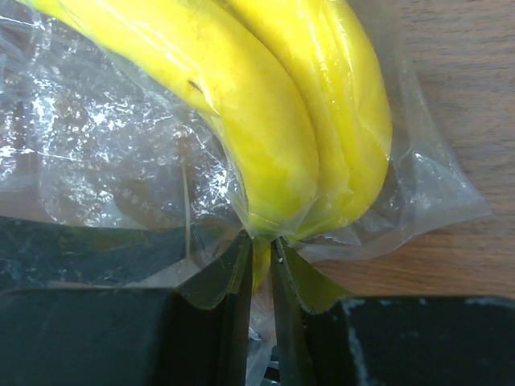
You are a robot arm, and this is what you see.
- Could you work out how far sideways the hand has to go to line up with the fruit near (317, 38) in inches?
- Right by 0.9 inches.
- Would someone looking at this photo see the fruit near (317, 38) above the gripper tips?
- Yes.
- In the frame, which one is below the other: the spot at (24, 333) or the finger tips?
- The spot at (24, 333).
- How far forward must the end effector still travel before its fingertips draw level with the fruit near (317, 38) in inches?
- Roughly 1.7 inches.
